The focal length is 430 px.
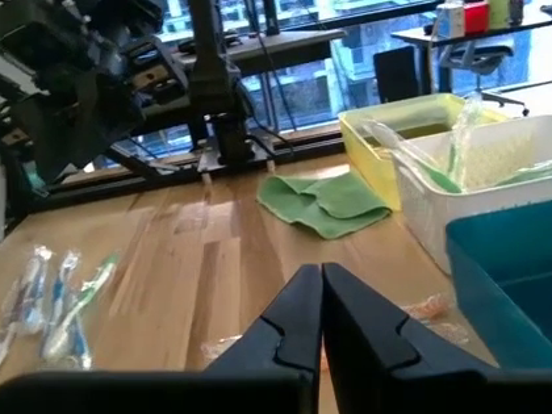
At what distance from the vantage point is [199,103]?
0.66 meters

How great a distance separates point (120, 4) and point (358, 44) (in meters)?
3.53

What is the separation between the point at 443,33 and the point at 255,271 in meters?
2.14

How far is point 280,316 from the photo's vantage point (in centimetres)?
7.5

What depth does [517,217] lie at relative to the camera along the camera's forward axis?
1.078 feet

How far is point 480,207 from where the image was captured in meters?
0.33

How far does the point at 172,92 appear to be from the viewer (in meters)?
0.37

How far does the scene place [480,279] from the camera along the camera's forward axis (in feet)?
0.90

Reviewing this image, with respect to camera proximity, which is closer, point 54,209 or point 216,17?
point 216,17

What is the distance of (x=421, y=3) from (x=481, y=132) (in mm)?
3627

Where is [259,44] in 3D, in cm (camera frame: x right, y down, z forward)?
(-4.5, -45.2, 117.8)

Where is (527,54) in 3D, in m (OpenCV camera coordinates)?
(2.150, -1.302, 3.553)

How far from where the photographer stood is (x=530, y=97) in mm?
3470

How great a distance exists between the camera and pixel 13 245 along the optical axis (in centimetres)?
60.8

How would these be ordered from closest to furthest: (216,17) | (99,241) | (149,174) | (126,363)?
1. (126,363)
2. (99,241)
3. (216,17)
4. (149,174)

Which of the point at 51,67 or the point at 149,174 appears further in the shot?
the point at 149,174

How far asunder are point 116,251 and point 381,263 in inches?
12.77

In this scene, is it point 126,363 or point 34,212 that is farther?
point 34,212

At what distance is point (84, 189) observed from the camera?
71.8cm

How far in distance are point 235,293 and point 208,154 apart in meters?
0.39

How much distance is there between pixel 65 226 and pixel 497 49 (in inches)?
130.45

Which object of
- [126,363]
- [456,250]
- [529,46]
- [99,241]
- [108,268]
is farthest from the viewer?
[529,46]

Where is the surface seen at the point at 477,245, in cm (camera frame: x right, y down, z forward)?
(16.1, 3.0, 33.5)
